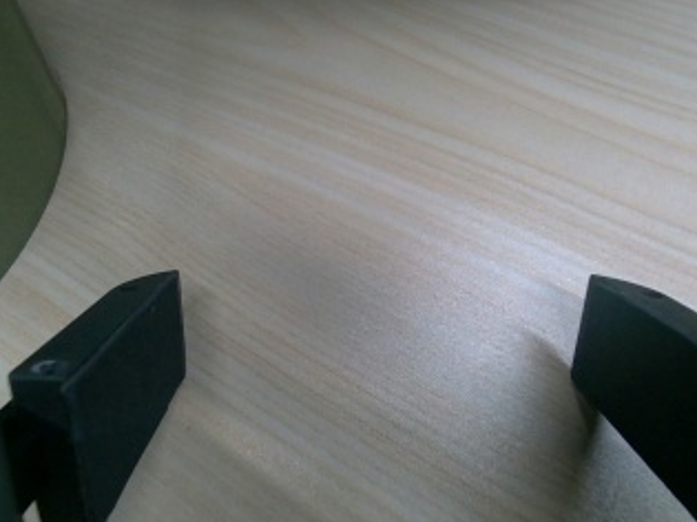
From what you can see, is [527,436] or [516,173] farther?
[516,173]

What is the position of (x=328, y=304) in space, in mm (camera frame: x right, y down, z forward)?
(-5, 10, 108)

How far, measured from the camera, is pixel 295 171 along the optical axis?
4.96 inches

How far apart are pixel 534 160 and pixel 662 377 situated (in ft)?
0.249

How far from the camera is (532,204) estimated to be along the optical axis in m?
0.123

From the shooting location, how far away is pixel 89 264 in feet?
0.362

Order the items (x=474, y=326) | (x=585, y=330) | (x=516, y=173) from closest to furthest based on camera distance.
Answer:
1. (x=585, y=330)
2. (x=474, y=326)
3. (x=516, y=173)

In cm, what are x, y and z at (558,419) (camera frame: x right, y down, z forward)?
(4.2, 3.2, 9.7)

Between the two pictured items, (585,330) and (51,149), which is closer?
(585,330)

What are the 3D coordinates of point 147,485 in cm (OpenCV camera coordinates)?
(-3.8, 4.2, 8.8)

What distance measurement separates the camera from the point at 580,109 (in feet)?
0.460

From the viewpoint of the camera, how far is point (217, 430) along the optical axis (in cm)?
9.4

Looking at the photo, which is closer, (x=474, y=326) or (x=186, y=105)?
(x=474, y=326)

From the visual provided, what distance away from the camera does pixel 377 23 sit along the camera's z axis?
15.8 centimetres

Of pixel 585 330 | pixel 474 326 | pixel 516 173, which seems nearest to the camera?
pixel 585 330

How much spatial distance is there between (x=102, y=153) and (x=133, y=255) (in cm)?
3.5

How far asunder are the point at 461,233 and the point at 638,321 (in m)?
0.051

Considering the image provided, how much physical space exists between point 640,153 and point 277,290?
0.105 m

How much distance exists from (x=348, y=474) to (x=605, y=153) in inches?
4.20

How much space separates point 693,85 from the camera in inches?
5.78

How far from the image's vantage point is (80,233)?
0.376 feet

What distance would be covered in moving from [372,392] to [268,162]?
66 millimetres

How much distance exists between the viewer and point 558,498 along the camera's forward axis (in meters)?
0.090
